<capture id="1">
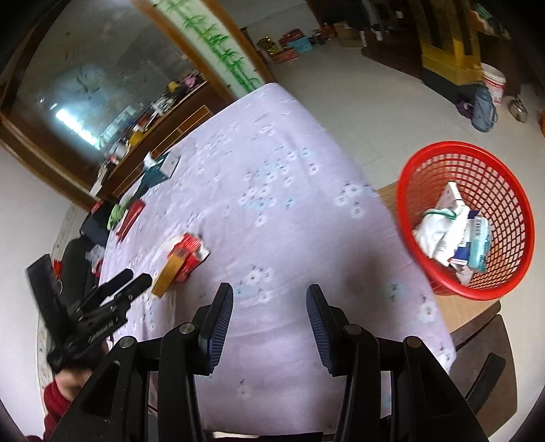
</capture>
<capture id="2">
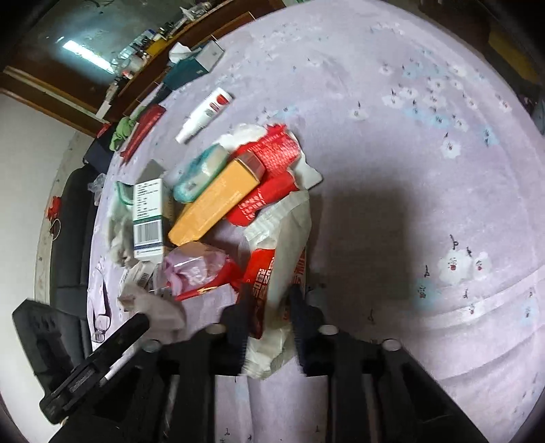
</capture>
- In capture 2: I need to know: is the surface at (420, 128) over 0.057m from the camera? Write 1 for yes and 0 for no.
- 1
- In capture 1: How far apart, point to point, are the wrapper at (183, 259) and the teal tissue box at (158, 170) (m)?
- 0.400m
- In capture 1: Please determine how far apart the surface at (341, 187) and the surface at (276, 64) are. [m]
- 4.113m
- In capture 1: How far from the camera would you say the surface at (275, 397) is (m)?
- 0.187m
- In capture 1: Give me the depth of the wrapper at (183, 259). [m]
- 0.338m
